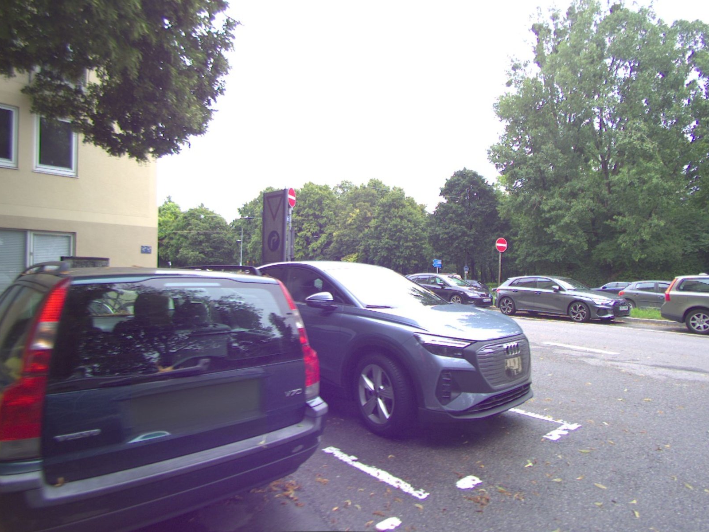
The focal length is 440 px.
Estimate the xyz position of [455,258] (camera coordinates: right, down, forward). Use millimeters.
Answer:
(12816, -894, 56242)

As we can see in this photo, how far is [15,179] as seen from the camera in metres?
9.96

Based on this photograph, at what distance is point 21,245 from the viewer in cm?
1015

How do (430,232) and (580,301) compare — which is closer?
(580,301)

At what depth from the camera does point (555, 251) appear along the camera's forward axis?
47.1 metres

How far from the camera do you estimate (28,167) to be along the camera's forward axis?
10154mm

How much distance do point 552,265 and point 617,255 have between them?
6.65 metres

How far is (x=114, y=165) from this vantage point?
1148 cm

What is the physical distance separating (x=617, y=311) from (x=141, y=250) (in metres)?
14.4

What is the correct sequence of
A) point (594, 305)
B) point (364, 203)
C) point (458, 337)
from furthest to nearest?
point (364, 203), point (594, 305), point (458, 337)

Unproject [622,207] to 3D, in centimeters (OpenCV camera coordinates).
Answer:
(2624, -553, 4434)

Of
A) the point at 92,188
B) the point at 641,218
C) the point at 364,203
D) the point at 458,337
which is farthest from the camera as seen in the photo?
the point at 364,203

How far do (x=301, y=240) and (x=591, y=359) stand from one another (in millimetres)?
73365

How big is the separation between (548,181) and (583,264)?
927 cm

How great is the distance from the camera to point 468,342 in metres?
3.80

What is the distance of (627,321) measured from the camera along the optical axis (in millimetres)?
14441

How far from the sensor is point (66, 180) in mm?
10721

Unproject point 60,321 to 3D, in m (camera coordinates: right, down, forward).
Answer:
(-1.26, 0.23, 1.81)

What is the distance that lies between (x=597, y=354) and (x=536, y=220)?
41803 millimetres

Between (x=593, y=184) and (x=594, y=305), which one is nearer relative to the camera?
(x=594, y=305)

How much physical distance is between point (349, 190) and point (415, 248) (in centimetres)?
2014

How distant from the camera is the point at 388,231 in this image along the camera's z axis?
63424 millimetres

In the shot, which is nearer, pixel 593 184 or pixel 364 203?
pixel 593 184
